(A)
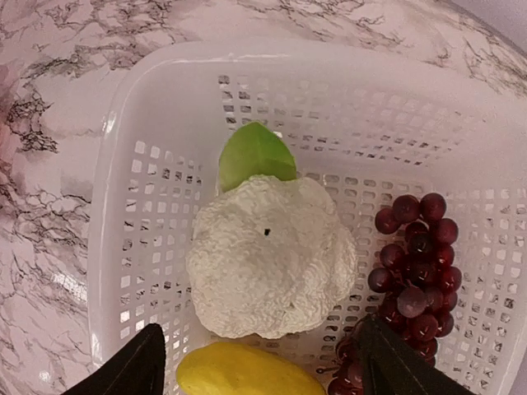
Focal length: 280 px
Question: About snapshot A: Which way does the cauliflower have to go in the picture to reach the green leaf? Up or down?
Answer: up

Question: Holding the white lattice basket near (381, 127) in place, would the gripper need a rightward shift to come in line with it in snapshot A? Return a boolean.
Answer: true

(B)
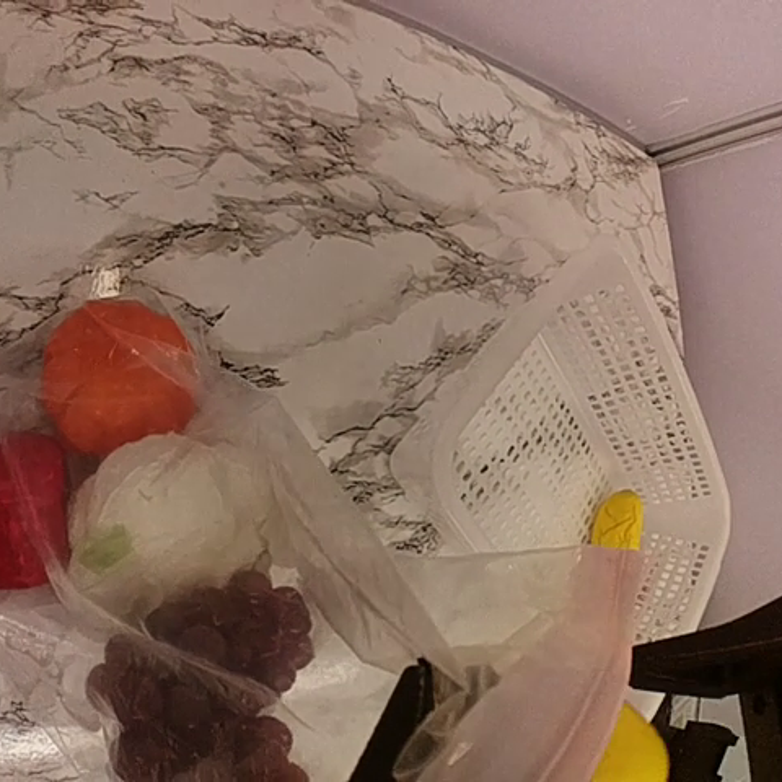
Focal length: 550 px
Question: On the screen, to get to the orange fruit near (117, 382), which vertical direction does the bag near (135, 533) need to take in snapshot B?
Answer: up

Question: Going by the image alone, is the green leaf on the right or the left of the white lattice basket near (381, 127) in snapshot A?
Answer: left

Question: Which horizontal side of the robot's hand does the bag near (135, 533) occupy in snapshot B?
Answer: left

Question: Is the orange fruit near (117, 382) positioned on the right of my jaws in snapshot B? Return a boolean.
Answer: false

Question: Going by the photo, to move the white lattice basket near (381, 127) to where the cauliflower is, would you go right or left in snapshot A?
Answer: left

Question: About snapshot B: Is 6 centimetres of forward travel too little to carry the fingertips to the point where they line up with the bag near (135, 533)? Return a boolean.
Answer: true

